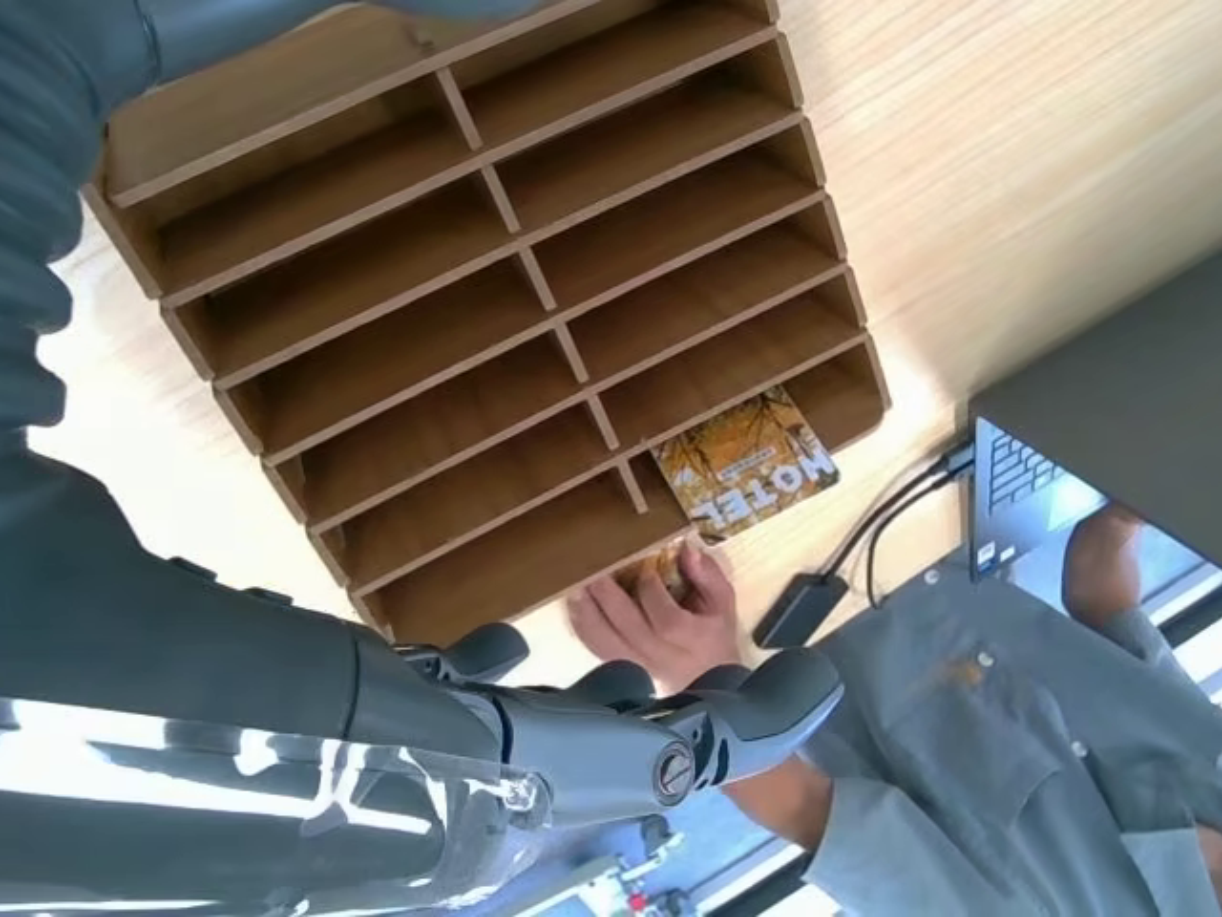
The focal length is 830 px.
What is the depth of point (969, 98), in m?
0.404
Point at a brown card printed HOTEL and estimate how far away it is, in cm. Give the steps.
Location: (743, 467)
Opposite edges: (677, 500), (814, 431)
Apparent size = √((814 − 677)² + (500 − 431)²) = 153 px
Real size ≈ 5.6 cm
Depth = focal length × real size ÷ apparent size = 830 × 5.6 ÷ 153 = 30.4 cm
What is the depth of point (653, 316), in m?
0.289
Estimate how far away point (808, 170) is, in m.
0.279
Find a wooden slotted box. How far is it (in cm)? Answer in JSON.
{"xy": [380, 268], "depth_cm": 26.2}
